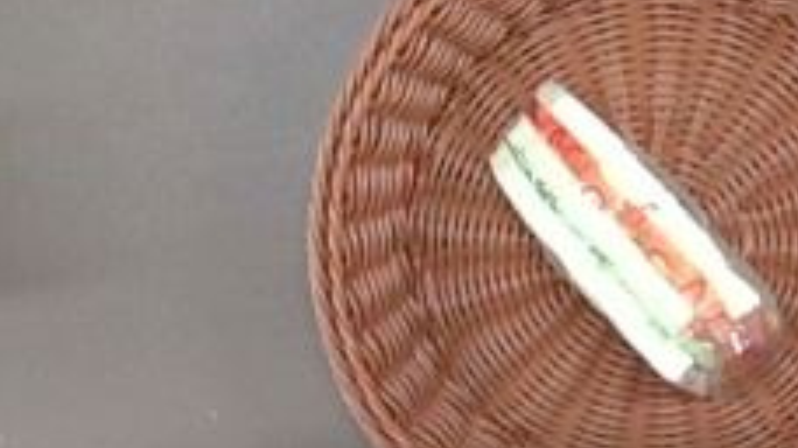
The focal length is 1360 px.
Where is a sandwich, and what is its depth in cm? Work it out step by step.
Location: (631, 243)
Edge pixels: (577, 284), (675, 194)
Size in pixels = √((675 − 577)² + (284 − 194)²) = 133 px
Physical size ≈ 5.1 cm
Distance from the camera = focal length × physical size / size in pixels = 1360 × 5.1 / 133 = 52.2 cm
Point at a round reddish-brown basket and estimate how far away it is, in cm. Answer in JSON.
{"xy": [428, 386], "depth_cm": 60.8}
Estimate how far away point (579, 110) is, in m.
0.556
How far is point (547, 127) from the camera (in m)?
0.559
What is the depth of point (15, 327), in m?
0.635
